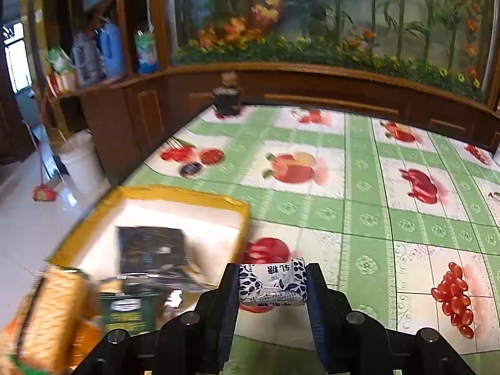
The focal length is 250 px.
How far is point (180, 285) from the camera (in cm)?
17.0
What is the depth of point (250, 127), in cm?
47.2
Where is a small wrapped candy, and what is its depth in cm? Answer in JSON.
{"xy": [273, 282], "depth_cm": 11.4}
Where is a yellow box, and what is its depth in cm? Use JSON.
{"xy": [186, 195], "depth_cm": 26.0}
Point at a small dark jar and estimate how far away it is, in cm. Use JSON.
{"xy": [227, 97], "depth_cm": 49.1}
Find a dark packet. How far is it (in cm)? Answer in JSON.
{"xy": [152, 248], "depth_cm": 18.6}
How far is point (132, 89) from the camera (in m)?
1.10
